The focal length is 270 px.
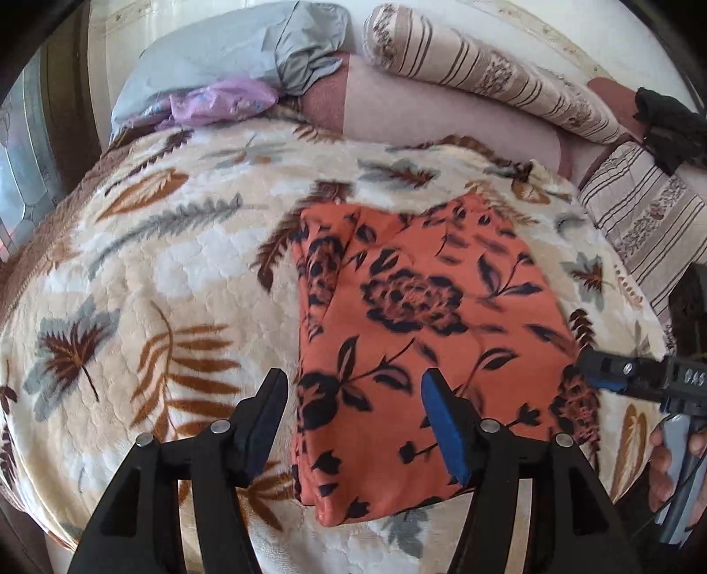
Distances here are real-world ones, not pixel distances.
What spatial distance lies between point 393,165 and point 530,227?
0.27m

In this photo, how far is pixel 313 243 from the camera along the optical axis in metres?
0.22

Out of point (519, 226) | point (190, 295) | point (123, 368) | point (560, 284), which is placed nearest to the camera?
point (123, 368)

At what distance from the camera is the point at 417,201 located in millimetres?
369

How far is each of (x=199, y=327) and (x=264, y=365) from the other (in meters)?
0.07

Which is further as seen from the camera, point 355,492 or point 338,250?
point 338,250

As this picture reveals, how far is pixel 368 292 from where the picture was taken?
0.20 meters

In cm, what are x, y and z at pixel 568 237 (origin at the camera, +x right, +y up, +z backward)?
(43.7, 13.4, -41.0)

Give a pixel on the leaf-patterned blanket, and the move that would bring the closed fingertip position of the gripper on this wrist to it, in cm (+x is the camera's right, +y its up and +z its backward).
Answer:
[154, 264], offset (-21.4, 7.7, -10.5)

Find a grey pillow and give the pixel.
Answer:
[230,58]

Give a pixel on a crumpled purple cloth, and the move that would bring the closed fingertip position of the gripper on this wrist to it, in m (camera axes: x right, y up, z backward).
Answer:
(220, 102), offset (-0.257, 0.428, -0.244)

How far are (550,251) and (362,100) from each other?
487mm

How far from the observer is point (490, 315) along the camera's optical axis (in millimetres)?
195

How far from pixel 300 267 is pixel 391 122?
48.7cm

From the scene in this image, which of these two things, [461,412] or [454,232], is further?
[454,232]

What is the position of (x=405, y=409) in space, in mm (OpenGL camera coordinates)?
(30, -61, -144)

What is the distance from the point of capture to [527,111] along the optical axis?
1.473 feet

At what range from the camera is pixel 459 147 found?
0.51 metres

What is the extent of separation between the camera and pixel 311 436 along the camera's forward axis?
0.12 m

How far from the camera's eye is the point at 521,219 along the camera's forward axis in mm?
407

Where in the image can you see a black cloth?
(671,128)
